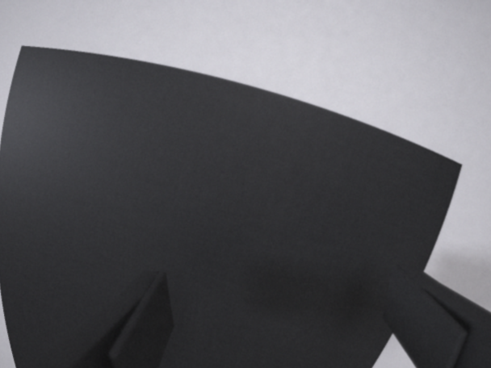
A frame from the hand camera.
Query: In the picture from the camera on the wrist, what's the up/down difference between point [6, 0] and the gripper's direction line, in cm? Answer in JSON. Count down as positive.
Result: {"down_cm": -14.2}
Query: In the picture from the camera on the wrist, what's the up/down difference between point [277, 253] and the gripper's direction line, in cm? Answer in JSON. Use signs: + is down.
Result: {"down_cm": -0.8}
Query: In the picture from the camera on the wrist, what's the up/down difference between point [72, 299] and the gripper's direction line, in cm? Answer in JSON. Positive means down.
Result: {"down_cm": 2.3}
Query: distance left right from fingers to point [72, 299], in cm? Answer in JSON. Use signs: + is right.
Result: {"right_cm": -10.3}
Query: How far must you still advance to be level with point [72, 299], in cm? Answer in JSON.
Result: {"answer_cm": 2.7}
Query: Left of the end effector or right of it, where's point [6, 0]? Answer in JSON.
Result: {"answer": "left"}
